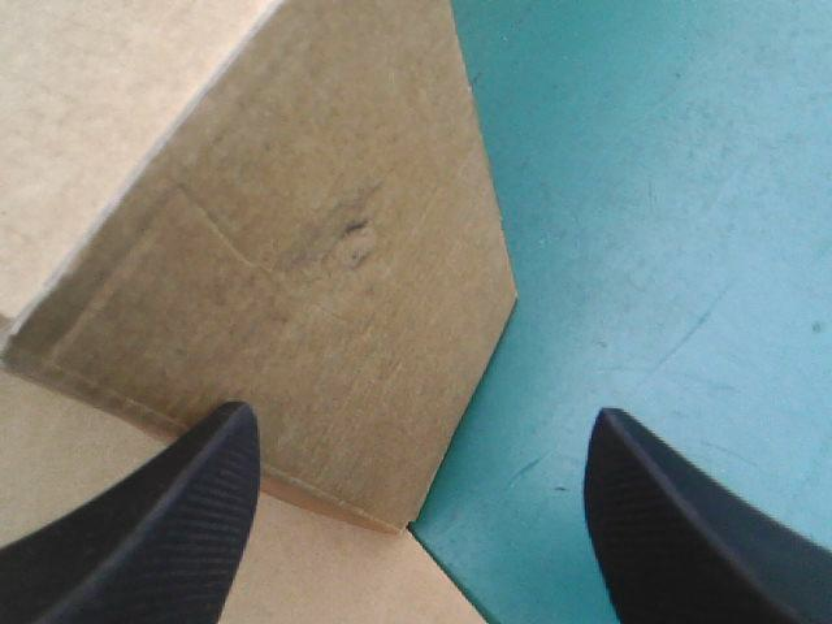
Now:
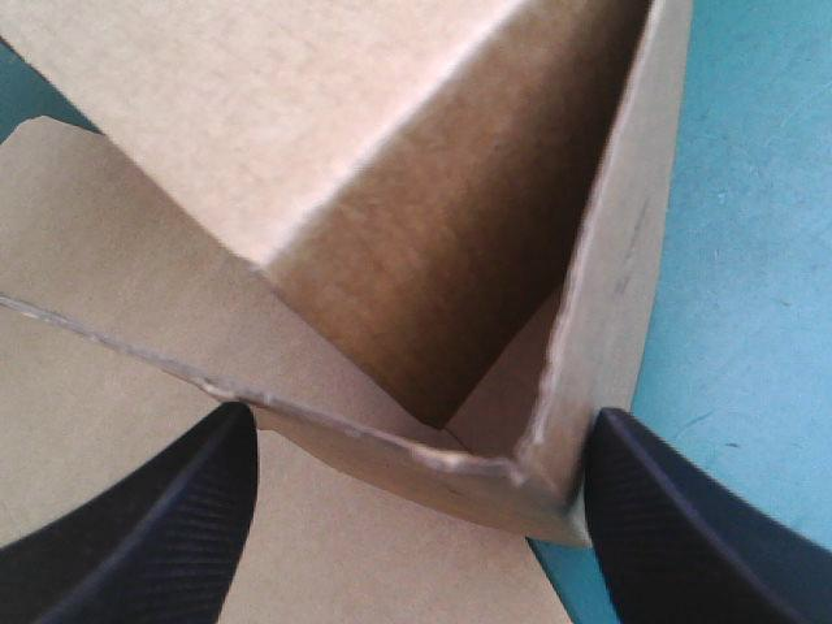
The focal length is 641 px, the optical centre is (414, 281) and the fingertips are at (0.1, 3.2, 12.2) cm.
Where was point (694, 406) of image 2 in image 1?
[526, 452]
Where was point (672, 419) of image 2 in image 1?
[506, 465]
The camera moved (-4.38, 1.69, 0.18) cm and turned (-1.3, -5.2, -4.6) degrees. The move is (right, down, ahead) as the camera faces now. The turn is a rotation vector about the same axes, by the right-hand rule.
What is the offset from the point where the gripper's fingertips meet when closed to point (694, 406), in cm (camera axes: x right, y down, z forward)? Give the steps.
Same point in image 1: (526, 452)
Lens distortion: small
Without the rotation = (526, 452) rotated by (1.3, 5.2, 4.6) degrees = (572, 451)
Shift in x = 572 - 694 = -122 px
Pixels from centre = 572 - 414 = 158 px
Depth = (focal length · move right - pixels from centre · move ahead) / shift = (641 · (-4.38) - 158 · 0.18) / (-122) = (-2807.58 - 28.44) / (-122) = -2836.02 / (-122) = 23.2 cm
Right of the camera = (x - centre x) · depth / focal length = (694 - 414) · 23.2 / 641 = 10.1 cm
Down from the camera = (y - centre y) · depth / focal length = (406 - 281) · 23.2 / 641 = 4.5 cm
Offset = (right, down, depth) - fingertips = (10.1, 4.5, 23.2) - (0.1, 3.2, 12.2) = (10.0, 1.3, 11.0) cm
If I closed now, would that point be between the fingertips? no
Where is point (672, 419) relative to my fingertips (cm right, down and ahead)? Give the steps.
Same point in image 1: (506, 465)
Lens distortion: small
Without the rotation = (506, 465) rotated by (1.3, 5.2, 4.6) degrees = (551, 461)
Shift in x = 551 - 672 = -121 px
Pixels from centre = 551 - 414 = 137 px
Depth = (focal length · move right - pixels from centre · move ahead) / shift = (641 · (-4.38) - 137 · 0.18) / (-121) = (-2807.58 - 24.66) / (-121) = -2832.24 / (-121) = 23.4 cm
Right of the camera = (x - centre x) · depth / focal length = (672 - 414) · 23.4 / 641 = 9.4 cm
Down from the camera = (y - centre y) · depth / focal length = (419 - 281) · 23.4 / 641 = 5.0 cm
Offset = (right, down, depth) - fingertips = (9.4, 5.0, 23.4) - (0.1, 3.2, 12.2) = (9.3, 1.8, 11.2) cm
If I closed now, would that point be between the fingertips? no
